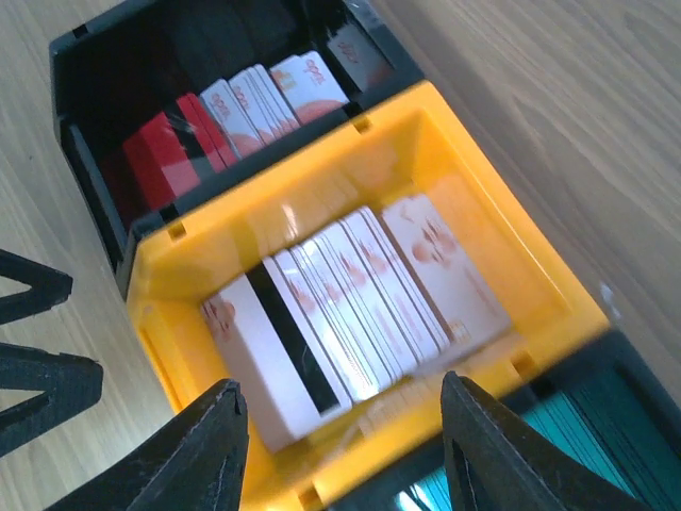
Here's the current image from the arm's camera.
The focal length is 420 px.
Input: How far away does the surface at (399, 363) sit from the point where this was shot, in cm?
Output: Approx. 21.2 cm
Input: What's the depth to the surface at (627, 232), in cm?
Output: Approx. 22.9 cm
Input: Tell me how far into the scene the surface at (621, 124) sits, measured from the camera. I need it in cm.
Output: Approx. 24.4 cm
